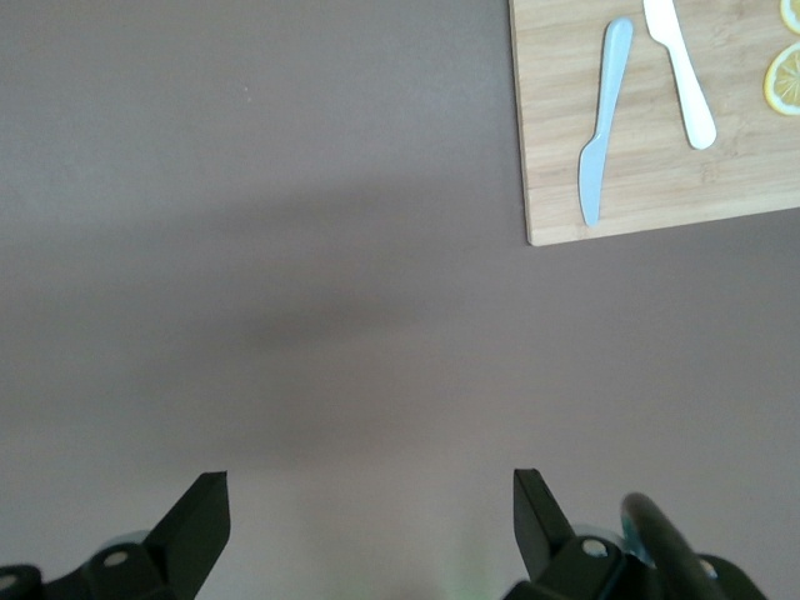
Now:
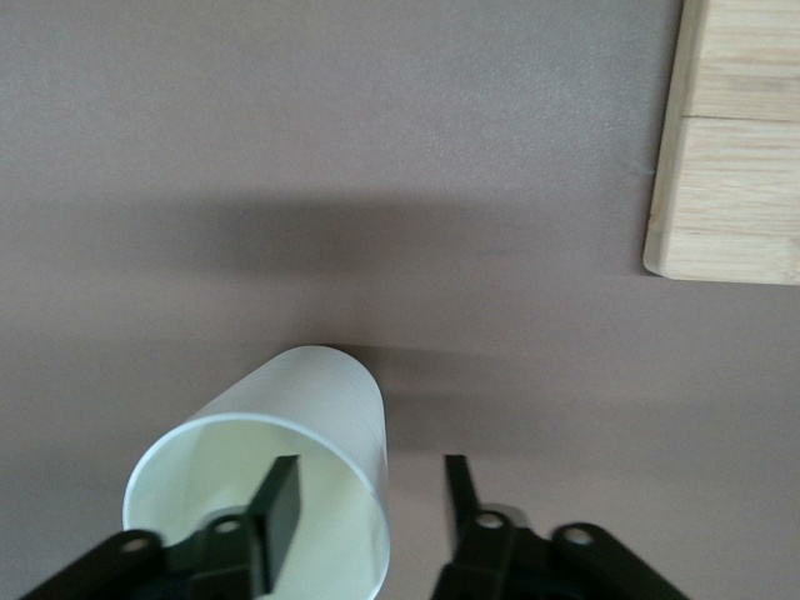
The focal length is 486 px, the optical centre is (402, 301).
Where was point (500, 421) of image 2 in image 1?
[487, 314]
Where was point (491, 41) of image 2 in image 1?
[454, 173]
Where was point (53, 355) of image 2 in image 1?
[299, 324]
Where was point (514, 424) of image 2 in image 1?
[492, 314]
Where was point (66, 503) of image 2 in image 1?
[309, 389]
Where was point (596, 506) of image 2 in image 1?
[534, 343]
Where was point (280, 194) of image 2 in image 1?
[384, 242]
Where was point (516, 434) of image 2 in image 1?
[494, 318]
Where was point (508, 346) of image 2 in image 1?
[483, 283]
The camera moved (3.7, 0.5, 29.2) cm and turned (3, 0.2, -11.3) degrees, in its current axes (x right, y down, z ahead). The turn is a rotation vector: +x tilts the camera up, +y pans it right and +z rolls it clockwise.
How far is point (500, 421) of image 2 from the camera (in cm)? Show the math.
Match in image 1: (487, 314)
Lens distortion: small
Without the rotation = (487, 314) rotated by (-3, -0.2, 11.3) degrees = (479, 356)
Parallax in y = 356 - 421 = -65 px
Pixels from centre = 356 - 301 = 55 px
Depth = (focal length * move down - pixels from centre * move ahead) / parallax = (486 * 0.5 - 55 * 29.2) / (-65) = (243 - 1606) / (-65) = -1363 / (-65) = 21.0 cm
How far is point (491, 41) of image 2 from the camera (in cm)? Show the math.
Match in image 1: (454, 173)
Lens distortion: small
Without the rotation = (454, 173) rotated by (-3, -0.2, 11.3) degrees = (473, 212)
Parallax in y = 212 - 41 = 171 px
Pixels from centre = 212 - 301 = -89 px
Depth = (focal length * move down - pixels from centre * move ahead) / parallax = (486 * 0.5 - (-89) * 29.2) / 171 = (243 - (-2598.8)) / 171 = 2841.8 / 171 = 16.6 cm
